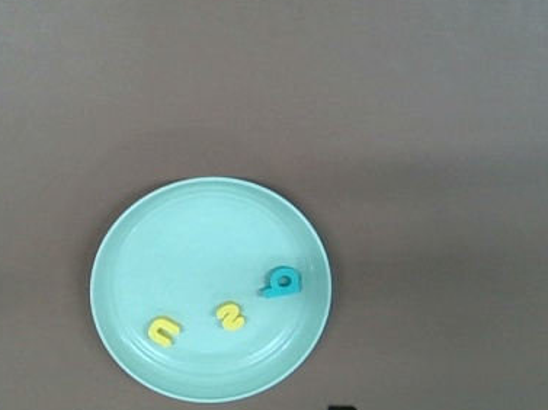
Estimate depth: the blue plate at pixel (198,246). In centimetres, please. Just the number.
47.3

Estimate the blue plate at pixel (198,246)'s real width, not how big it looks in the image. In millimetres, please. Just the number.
197

